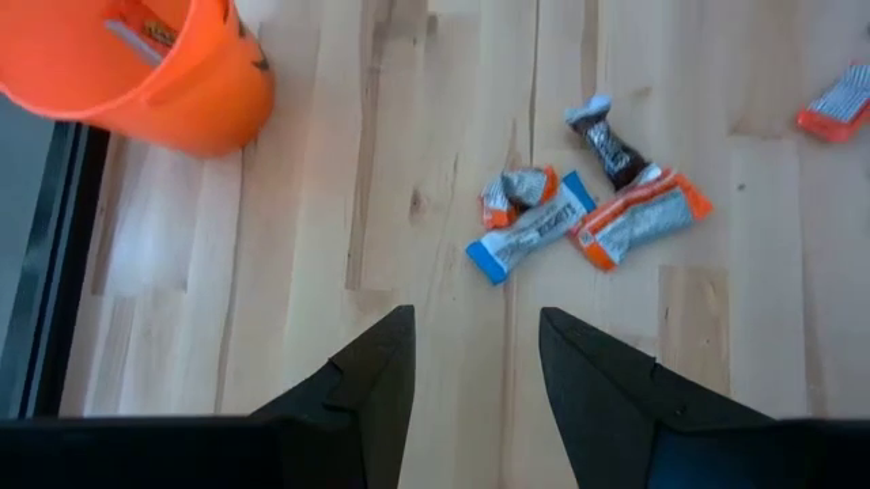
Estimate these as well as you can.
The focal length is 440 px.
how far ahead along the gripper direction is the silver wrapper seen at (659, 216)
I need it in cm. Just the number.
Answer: 18.0
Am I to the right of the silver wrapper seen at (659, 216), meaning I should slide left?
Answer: no
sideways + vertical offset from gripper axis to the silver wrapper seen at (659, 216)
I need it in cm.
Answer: right 13.4 / down 2.3
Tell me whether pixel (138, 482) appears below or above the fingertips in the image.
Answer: below
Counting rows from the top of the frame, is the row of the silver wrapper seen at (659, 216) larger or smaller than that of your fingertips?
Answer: smaller
